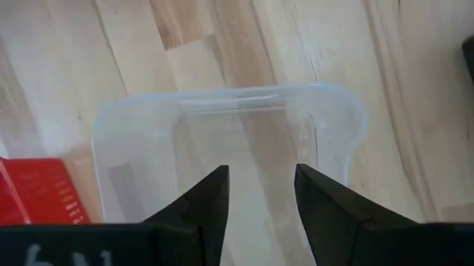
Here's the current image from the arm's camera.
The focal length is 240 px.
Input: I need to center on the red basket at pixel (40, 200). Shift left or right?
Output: left
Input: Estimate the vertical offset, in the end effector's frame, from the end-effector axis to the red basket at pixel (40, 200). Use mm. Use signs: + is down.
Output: 55
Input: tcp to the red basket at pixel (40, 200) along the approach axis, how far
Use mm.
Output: 57
